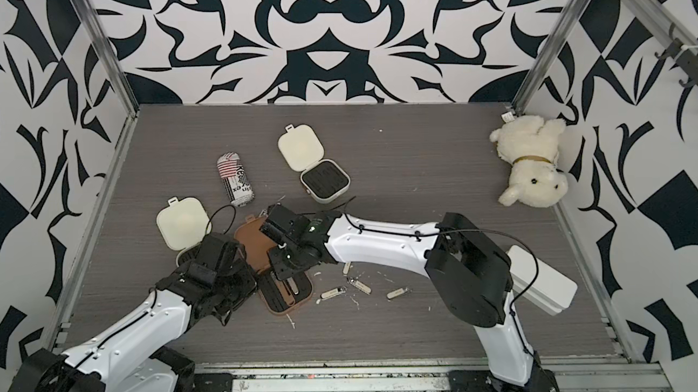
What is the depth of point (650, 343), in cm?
81.1
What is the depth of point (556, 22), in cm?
105.1
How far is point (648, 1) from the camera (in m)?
0.790
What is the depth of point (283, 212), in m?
0.721
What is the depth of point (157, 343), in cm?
55.2
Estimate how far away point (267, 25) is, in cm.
106.6
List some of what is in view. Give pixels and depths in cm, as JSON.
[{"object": "small cream clipper", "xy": [367, 288], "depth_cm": 88.0}, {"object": "small cream clipper", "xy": [334, 293], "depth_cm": 87.7}, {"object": "white teddy bear plush", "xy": [531, 144], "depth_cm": 103.0}, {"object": "crushed flag print can", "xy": [240, 190], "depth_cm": 100.0}]
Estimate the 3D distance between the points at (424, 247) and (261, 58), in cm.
77.2
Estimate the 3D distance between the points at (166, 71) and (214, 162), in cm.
32.4
